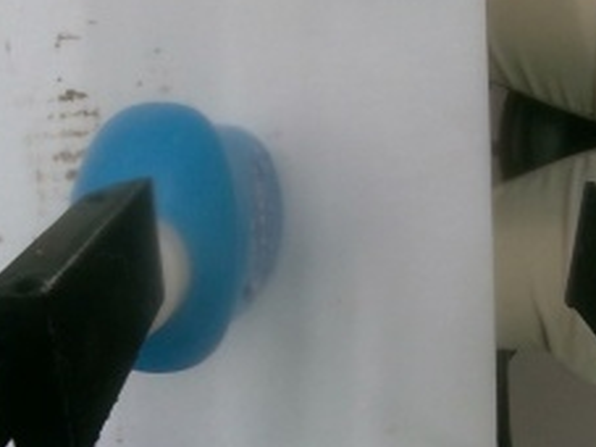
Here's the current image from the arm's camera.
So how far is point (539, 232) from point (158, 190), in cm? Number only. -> 37.3
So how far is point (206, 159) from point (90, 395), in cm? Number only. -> 10.0
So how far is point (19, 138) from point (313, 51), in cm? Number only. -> 17.7
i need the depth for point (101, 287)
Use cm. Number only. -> 8.2
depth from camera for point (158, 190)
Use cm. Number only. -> 15.9
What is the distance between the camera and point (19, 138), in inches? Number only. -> 13.0
